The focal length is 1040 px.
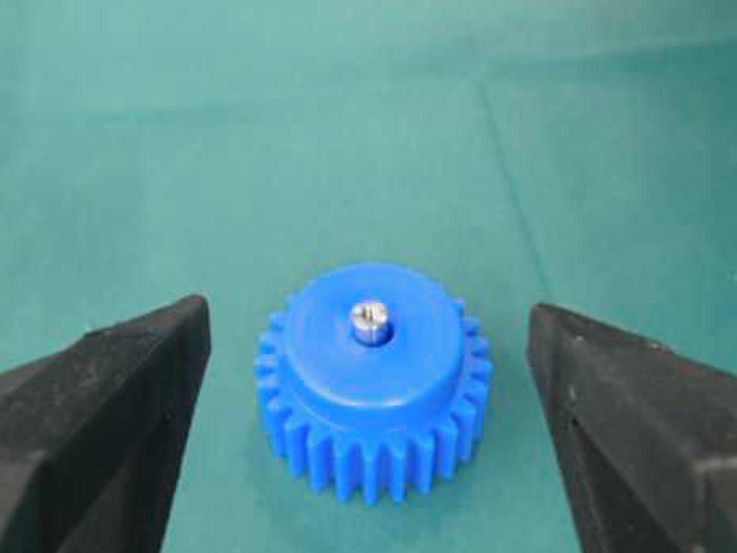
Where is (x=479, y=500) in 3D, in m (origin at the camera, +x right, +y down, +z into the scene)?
(0.037, 0.074, 0.344)

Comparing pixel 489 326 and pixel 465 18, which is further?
pixel 465 18

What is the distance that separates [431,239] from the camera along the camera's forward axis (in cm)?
41.9

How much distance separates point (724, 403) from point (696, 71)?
415 millimetres

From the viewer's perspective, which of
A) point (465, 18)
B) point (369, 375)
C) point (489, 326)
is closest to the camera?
point (369, 375)

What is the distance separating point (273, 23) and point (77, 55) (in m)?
0.094

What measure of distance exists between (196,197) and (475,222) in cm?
11.6

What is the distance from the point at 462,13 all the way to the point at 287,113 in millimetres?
109

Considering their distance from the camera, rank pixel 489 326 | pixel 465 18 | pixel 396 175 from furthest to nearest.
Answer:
pixel 465 18, pixel 396 175, pixel 489 326

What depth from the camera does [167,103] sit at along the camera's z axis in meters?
0.473

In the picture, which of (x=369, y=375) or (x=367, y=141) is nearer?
(x=369, y=375)

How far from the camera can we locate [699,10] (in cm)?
51.5

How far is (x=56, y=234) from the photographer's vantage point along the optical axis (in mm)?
421

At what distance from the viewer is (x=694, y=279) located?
406mm

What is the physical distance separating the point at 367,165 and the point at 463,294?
0.080 meters

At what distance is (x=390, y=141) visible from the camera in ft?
1.496

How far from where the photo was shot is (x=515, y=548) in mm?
333

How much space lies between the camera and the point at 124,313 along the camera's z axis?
1.300 feet

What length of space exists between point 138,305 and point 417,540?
142 millimetres

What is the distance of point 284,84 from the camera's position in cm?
48.1

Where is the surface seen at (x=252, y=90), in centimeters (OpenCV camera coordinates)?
(-5.3, -8.5, 47.8)

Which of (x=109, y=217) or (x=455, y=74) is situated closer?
(x=109, y=217)

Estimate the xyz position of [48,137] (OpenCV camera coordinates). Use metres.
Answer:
(-0.140, -0.061, 0.458)
